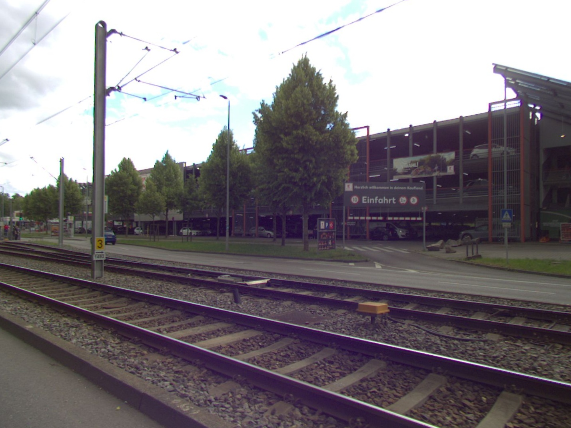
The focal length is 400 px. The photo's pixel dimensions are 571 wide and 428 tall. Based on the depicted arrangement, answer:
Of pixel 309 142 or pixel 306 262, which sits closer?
pixel 306 262

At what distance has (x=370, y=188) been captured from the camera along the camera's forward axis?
88.1 feet

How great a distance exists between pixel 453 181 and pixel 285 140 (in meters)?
26.0

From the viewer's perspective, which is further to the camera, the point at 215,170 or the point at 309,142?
the point at 215,170

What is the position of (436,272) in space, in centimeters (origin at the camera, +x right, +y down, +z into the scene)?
(631, 239, 1662)

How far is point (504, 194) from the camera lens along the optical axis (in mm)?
33786

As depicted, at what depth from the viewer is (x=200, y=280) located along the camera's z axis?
10170 mm

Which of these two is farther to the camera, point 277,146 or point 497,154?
point 497,154

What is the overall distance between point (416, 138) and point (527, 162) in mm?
11202

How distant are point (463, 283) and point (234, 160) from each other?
84.2 ft

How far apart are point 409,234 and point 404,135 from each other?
34.9ft

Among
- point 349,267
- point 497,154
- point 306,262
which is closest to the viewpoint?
point 349,267

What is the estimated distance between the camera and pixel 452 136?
40686 mm

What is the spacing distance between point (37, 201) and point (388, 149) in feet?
226

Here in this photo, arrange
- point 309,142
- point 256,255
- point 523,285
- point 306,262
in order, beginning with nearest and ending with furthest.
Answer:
1. point 523,285
2. point 306,262
3. point 309,142
4. point 256,255

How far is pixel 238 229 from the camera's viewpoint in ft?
179

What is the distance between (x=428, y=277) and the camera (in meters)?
14.0

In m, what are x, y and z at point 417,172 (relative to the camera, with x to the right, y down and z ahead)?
(12.60, -3.87, 38.06)

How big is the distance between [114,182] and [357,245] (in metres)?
37.9

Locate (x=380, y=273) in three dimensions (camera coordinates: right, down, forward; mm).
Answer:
(3572, 2199, 15045)

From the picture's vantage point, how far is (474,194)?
3520 cm

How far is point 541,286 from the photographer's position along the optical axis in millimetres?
11657

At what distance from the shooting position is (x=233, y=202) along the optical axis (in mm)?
35276
